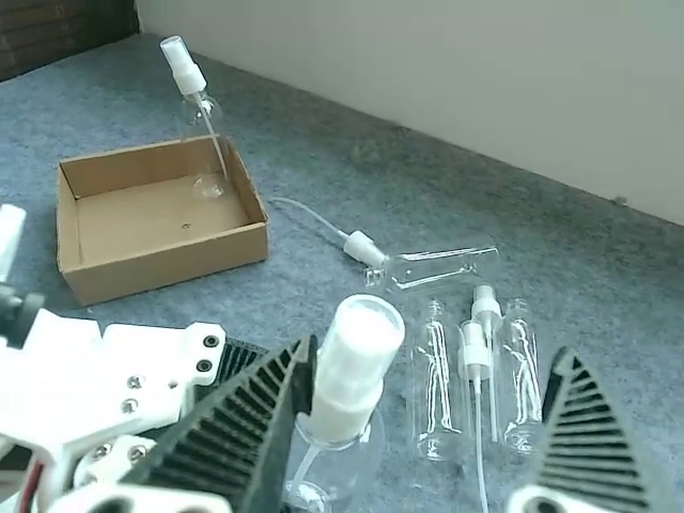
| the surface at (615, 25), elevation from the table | 6.3 inches |
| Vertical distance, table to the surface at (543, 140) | 1.6 inches |
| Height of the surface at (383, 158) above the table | 0.0 inches |
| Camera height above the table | 12.2 inches |
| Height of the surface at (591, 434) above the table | 9.0 inches |
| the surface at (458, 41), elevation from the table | 4.4 inches |
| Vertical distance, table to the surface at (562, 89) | 3.8 inches |
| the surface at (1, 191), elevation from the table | 0.0 inches |
